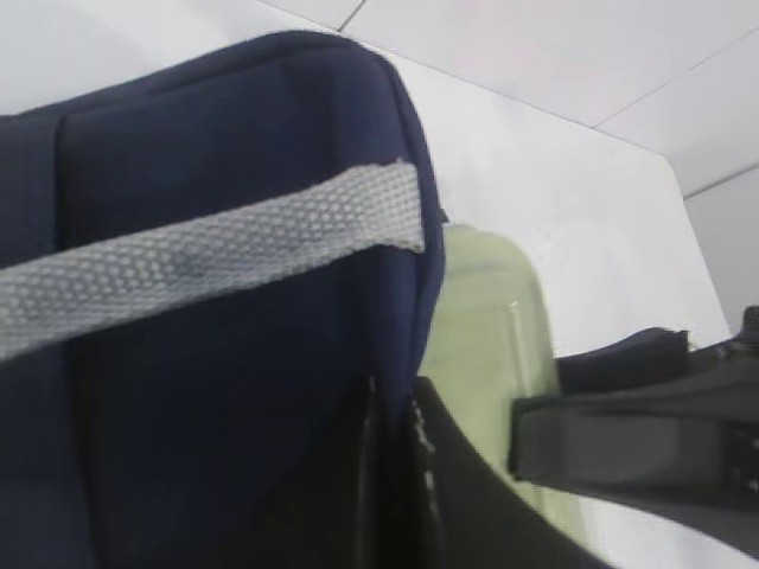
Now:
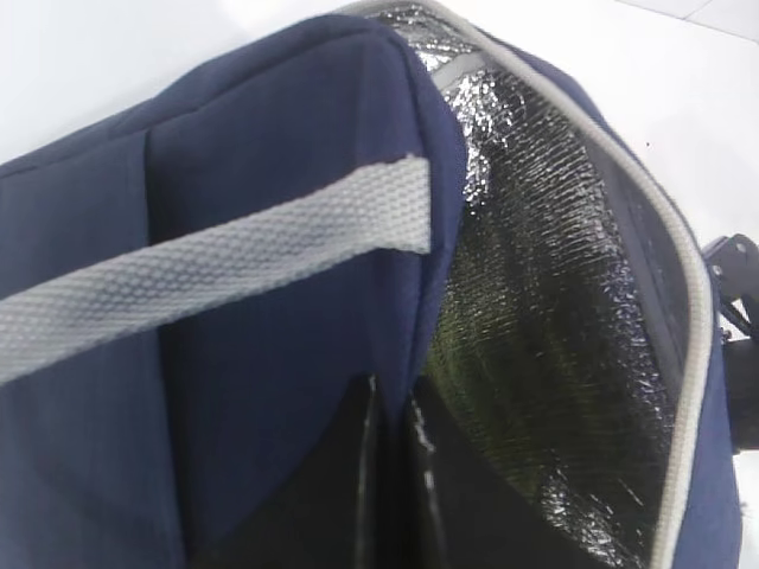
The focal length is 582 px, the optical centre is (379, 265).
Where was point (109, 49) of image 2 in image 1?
[22, 89]
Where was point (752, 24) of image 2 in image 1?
[655, 138]
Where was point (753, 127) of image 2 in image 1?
[653, 230]
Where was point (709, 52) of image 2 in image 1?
[615, 160]
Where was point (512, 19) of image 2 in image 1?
[430, 110]
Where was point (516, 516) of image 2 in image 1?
on the gripper
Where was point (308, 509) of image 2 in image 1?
on the gripper
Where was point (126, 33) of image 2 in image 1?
[42, 77]
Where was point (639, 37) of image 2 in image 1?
[550, 139]
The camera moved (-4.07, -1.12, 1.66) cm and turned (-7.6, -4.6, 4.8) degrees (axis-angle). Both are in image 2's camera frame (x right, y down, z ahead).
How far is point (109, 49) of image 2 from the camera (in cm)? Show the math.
Match in image 1: (22, 89)
Lens distortion: small
With the camera's turn undone = (22, 89) rotated by (7.6, 4.6, -4.8) degrees = (53, 41)
Shift in x = 53 - 109 = -56 px
Pixels from centre = 53 - 379 = -326 px
Depth = (focal length · move right - pixels from centre · move ahead) / shift = (582 · (-4.07) - (-326) · 1.66) / (-56) = (-2368.74 - (-541.16)) / (-56) = -1827.58 / (-56) = 32.6 cm
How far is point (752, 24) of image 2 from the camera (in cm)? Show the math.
Match in image 1: (655, 138)
Lens distortion: small
With the camera's turn undone = (655, 138) rotated by (7.6, 4.6, -4.8) degrees = (712, 19)
Shift in x = 712 - 752 = -40 px
Pixels from centre = 712 - 379 = 333 px
Depth = (focal length · move right - pixels from centre · move ahead) / shift = (582 · (-4.07) - 333 · 1.66) / (-40) = (-2368.74 - 552.78) / (-40) = -2921.52 / (-40) = 73.0 cm
